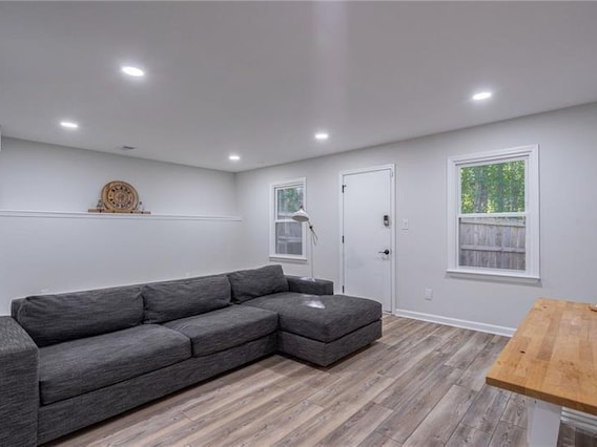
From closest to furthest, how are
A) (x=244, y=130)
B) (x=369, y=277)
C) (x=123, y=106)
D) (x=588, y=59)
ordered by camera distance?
1. (x=588, y=59)
2. (x=123, y=106)
3. (x=244, y=130)
4. (x=369, y=277)

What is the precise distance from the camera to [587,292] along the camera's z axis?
3.18 meters

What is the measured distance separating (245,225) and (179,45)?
197 inches

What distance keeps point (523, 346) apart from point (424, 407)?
3.82 ft

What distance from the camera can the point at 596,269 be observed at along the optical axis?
312cm

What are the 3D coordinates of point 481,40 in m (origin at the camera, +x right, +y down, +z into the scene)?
(1.19, -1.19, 2.09)

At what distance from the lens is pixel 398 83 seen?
2.72 m

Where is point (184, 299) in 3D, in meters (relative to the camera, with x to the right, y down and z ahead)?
(-1.09, 0.73, 3.16)

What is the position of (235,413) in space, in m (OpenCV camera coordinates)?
(-0.43, 1.32, 2.28)

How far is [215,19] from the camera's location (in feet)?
6.26

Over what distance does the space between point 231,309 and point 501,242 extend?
3.14 m

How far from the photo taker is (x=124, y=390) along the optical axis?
7.33 feet

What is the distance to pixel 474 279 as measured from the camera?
3884 mm

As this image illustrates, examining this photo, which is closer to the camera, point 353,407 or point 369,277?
point 353,407

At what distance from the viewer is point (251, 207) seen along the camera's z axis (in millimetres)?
6888

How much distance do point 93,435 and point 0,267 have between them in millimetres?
3199

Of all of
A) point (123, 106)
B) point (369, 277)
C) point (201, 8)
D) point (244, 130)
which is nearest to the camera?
point (201, 8)

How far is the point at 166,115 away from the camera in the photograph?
142 inches

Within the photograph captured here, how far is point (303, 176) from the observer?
231 inches

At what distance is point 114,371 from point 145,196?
4.22 m

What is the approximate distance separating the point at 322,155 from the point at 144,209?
325 cm

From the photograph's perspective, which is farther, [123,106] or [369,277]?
[369,277]

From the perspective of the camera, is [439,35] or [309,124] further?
[309,124]
